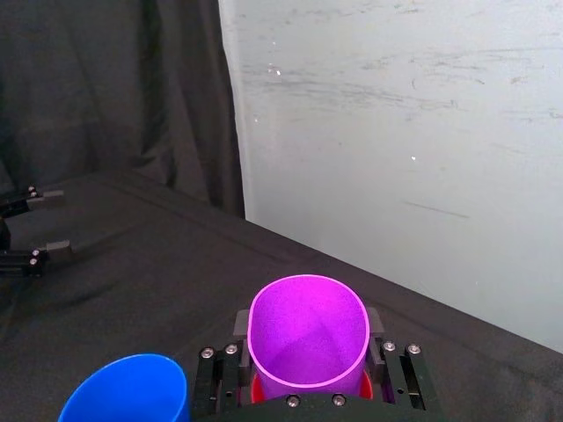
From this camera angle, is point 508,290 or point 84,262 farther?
point 508,290

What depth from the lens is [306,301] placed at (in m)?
0.186

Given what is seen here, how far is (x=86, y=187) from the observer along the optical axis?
0.693m

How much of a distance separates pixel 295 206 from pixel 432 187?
1.147 feet

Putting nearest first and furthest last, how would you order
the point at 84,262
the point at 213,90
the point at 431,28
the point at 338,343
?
the point at 338,343, the point at 84,262, the point at 431,28, the point at 213,90

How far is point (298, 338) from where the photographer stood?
192mm

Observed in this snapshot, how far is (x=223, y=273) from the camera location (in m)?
0.416

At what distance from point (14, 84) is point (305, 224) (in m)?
0.656

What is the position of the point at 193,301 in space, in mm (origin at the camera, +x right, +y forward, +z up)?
(-98, 374, -92)

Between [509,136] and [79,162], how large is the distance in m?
0.816

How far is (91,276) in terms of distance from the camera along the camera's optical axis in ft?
1.392

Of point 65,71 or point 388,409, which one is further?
point 65,71

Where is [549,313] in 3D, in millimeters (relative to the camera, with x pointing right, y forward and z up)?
(428, 555, -157)

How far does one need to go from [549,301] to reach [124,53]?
0.912 metres

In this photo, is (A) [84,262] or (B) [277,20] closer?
(A) [84,262]

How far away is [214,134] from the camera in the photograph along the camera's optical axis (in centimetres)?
85.4

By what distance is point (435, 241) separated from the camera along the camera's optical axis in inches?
25.48

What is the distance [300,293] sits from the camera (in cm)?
18.4

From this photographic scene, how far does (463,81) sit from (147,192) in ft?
1.869

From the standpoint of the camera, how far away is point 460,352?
0.971 ft

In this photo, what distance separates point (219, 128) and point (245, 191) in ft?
0.639

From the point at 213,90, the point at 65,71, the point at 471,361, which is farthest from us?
the point at 213,90

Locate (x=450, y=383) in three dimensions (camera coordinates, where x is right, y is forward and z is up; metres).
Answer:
(0.131, 0.270, -0.132)
